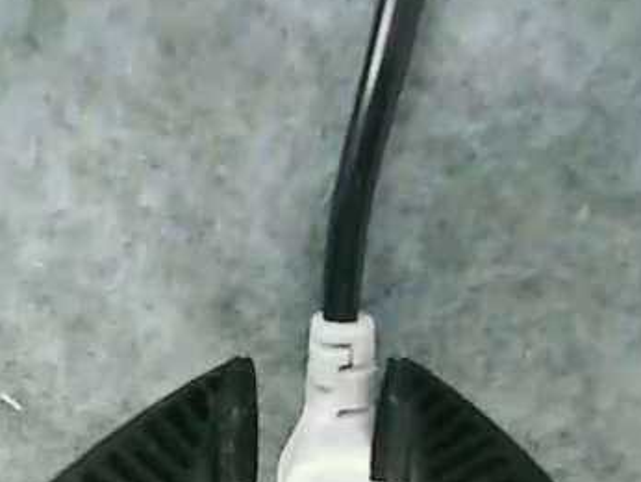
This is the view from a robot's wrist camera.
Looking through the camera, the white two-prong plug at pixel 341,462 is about 12.5cm away.
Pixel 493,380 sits 13.7cm from the camera.
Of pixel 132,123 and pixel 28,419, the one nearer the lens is pixel 132,123.
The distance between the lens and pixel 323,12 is 11.1cm.
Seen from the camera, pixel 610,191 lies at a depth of 12.2cm.
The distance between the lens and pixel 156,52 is 11.3cm.
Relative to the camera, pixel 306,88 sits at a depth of 11.5cm.
